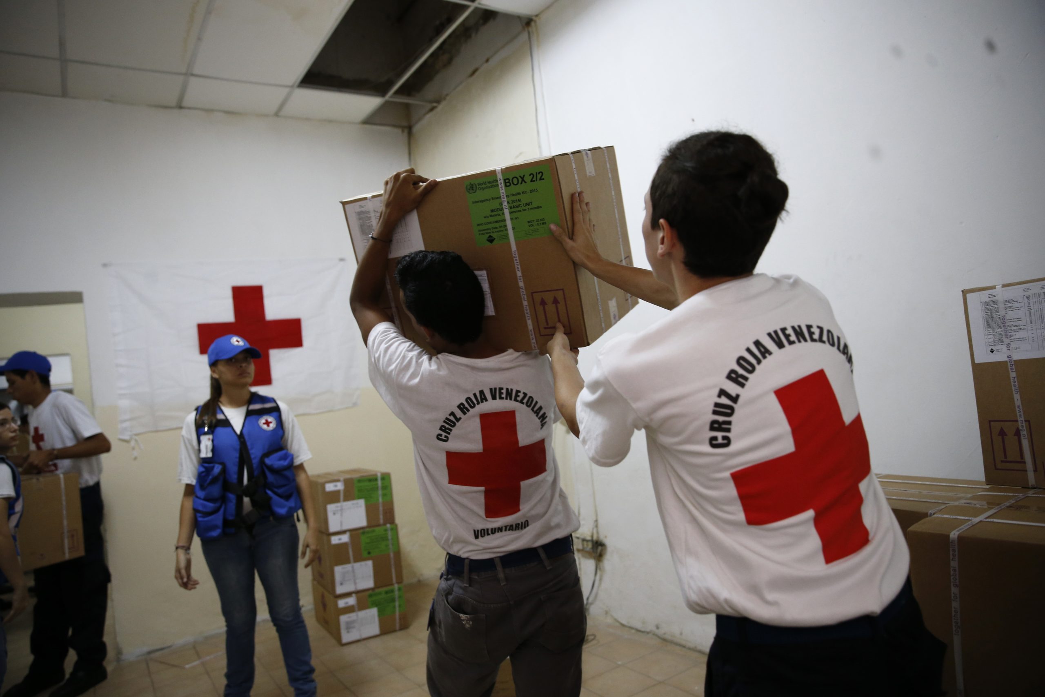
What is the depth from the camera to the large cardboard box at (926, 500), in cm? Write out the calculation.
Edges: (903, 532), (988, 485)
Physical span parallel to the image plane ≈ 19.1 cm
Span in pixels = sqrt((988 - 903)^2 + (532 - 485)^2) = 97 px
Focal length ≈ 630 px
Depth = focal length * physical span / span in pixels = 630 * 19.1 / 97 = 124.1 cm
